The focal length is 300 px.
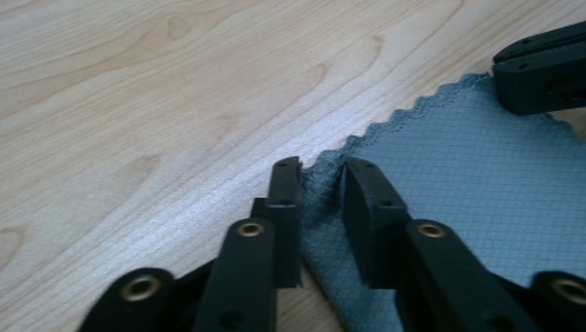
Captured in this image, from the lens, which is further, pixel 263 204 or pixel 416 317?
pixel 263 204

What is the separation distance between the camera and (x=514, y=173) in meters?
0.102

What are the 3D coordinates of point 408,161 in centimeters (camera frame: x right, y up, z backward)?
(4.0, 0.2, -10.2)

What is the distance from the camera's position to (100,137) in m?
0.119

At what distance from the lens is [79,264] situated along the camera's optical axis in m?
0.101

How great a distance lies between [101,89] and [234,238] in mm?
106

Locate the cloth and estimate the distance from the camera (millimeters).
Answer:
[470, 173], 101 millimeters

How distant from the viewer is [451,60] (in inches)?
5.55

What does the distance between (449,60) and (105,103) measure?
15.6cm

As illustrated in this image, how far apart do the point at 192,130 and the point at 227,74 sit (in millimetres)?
31

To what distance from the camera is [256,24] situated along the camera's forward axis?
14.6 cm

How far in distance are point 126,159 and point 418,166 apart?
0.108 metres

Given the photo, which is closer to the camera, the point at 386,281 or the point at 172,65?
the point at 386,281

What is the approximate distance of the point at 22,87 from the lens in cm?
12.7

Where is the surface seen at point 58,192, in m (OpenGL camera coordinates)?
(-0.086, -0.010, -0.110)

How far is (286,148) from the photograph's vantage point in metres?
0.120

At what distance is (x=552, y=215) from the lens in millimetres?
96

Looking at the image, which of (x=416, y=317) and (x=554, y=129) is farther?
(x=554, y=129)
